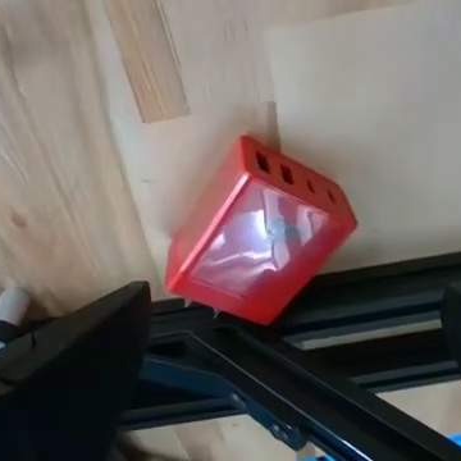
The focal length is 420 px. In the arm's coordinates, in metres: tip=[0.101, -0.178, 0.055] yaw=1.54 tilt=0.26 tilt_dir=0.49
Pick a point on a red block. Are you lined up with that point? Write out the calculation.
Red block: pixel (260, 231)
Where the gripper would land: (274, 239)
Offset right in the image ≈ -0.004 m
Offset up in the image ≈ 0.003 m
Image right, in the arm's axes = (cos(yaw), sin(yaw)) = (cos(1.54), sin(1.54)) = (0.031, 1.000)
Image up, in the arm's axes = (-sin(yaw), cos(yaw)) = (-1.000, 0.031)
Move = offset right · image right + offset up · image up = -0.004 · (0.031, 1.000) + 0.003 · (-1.000, 0.031) = (-0.003, -0.004) m
Goal = tip + move = (0.101, -0.178) + (-0.003, -0.004) = (0.098, -0.182) m
Distance to move = √((-0.003)² + (-0.004)²) = 0.005 m
Lined up (within 0.02 m)? 0.005 < 0.02, so yes
